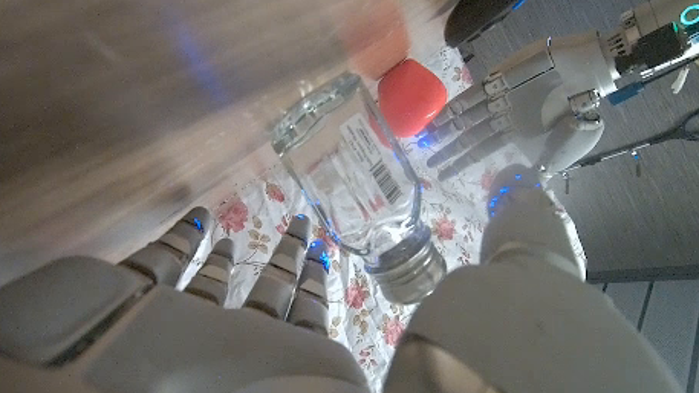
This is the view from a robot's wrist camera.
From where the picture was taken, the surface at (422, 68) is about 1 foot away.
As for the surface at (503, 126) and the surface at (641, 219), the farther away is the surface at (641, 219).
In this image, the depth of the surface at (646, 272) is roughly 7 feet.
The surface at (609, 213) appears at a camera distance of 7 feet.
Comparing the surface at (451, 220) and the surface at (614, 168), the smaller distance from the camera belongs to the surface at (451, 220).
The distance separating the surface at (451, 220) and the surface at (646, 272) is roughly 6 feet.
